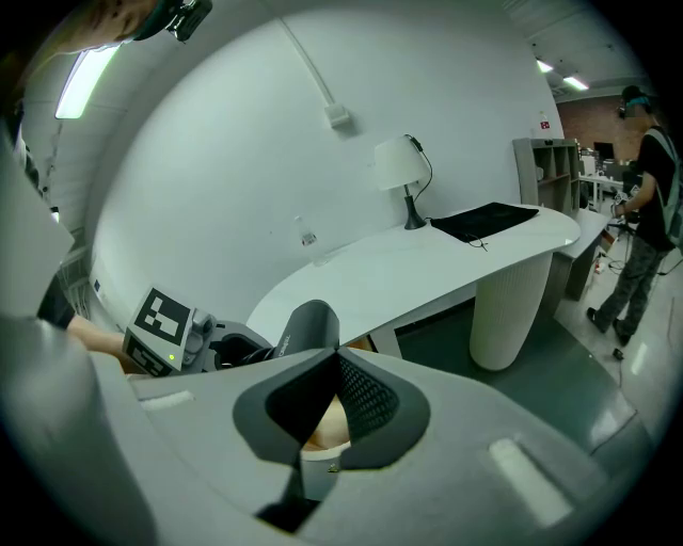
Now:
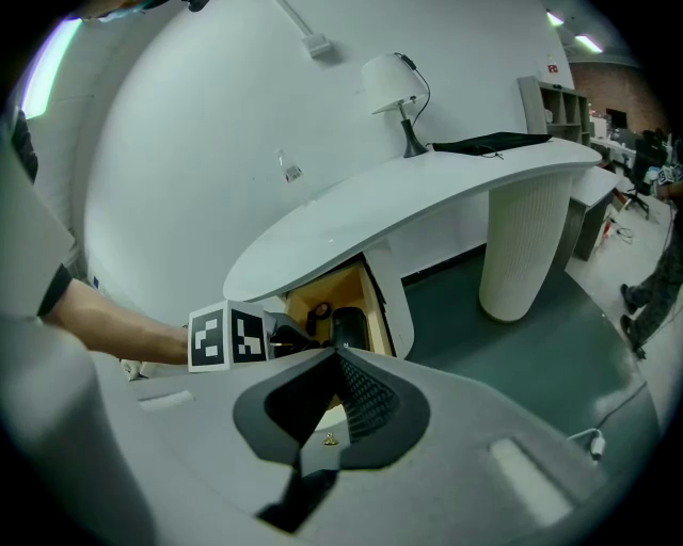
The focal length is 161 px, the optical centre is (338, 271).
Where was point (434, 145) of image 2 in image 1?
[432, 220]
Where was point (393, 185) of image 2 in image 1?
[392, 268]
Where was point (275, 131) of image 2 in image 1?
[294, 194]
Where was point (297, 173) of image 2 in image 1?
[312, 239]
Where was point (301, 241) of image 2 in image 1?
hidden
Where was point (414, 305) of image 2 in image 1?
[408, 353]
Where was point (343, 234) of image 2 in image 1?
[351, 319]
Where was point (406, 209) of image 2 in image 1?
[399, 306]
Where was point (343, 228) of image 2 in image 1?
[351, 312]
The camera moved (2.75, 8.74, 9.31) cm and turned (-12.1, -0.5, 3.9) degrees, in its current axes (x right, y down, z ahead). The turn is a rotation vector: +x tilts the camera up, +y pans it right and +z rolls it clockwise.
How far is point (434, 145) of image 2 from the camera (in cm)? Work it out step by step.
Same point in image 1: (432, 220)
Lens distortion: too large to triangulate
Depth by eye ~ 41.7 cm
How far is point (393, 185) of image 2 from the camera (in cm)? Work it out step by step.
Same point in image 1: (392, 268)
Lens distortion: too large to triangulate
Depth by eye ~ 32.9 cm
